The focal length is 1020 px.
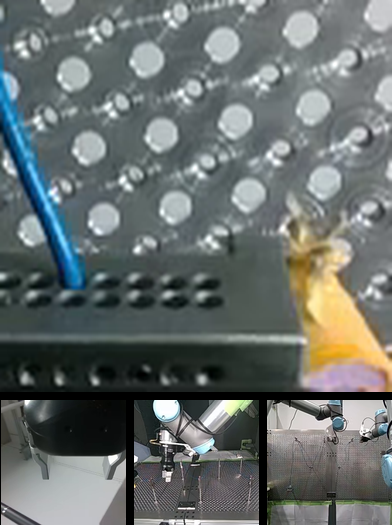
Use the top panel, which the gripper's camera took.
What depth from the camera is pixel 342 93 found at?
0.267 m

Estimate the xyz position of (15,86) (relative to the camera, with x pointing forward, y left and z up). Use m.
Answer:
(0.271, 0.048, 0.029)

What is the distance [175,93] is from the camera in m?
0.269

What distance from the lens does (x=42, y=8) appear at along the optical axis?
0.267m

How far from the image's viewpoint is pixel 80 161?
10.83 inches

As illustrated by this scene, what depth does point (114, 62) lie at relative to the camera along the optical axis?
269 millimetres

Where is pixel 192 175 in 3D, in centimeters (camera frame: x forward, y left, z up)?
(27.4, 0.1, 0.5)

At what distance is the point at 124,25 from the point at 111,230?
0.055 metres

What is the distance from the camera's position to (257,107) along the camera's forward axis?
0.269 metres

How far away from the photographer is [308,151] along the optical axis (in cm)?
27.1

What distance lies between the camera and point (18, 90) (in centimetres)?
27.2

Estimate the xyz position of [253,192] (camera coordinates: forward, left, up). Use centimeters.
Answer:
(27.4, -1.5, 0.1)

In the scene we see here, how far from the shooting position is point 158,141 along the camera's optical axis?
273mm

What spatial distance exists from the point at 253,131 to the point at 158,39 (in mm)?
35
